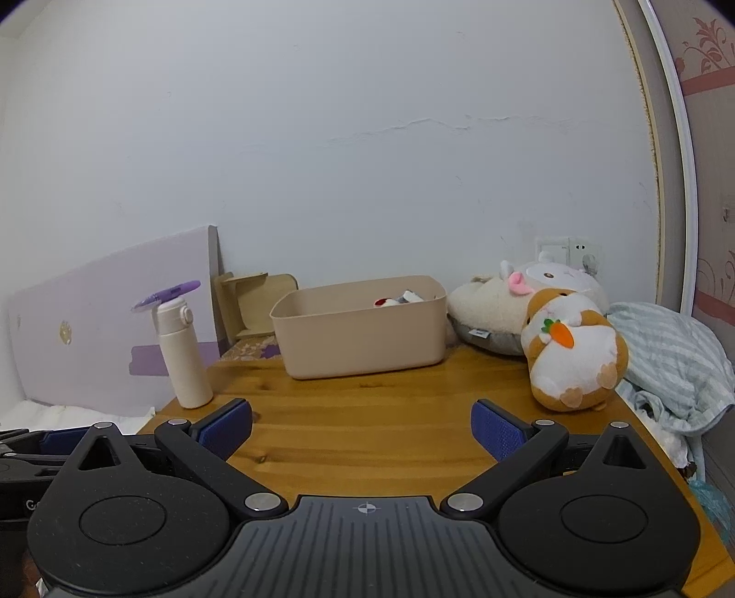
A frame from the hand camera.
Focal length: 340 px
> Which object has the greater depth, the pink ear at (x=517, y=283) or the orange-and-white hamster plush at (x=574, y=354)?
the pink ear
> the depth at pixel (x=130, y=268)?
85.0 centimetres
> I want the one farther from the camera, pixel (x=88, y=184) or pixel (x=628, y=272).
pixel (x=88, y=184)
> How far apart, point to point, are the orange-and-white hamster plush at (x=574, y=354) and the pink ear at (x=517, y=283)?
18.4 centimetres
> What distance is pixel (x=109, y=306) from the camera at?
88.6 centimetres
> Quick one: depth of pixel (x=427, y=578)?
3.9 centimetres
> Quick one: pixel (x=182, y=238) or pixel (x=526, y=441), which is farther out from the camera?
pixel (x=182, y=238)
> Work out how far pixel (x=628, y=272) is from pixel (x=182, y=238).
116.8 centimetres
